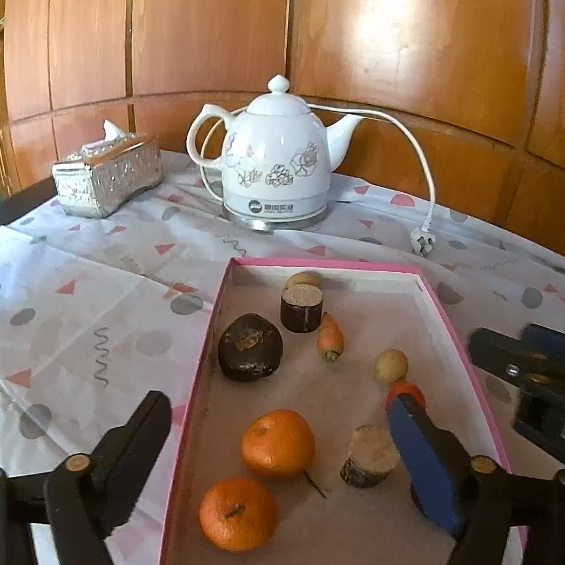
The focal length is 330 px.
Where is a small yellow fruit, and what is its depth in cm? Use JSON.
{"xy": [391, 364], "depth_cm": 22.1}
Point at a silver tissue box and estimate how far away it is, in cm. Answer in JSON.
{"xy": [100, 176], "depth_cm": 41.3}
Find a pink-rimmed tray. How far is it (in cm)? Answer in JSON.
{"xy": [355, 557], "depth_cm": 13.3}
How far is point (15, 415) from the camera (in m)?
0.178
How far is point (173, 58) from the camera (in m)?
0.491
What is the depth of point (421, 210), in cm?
45.1
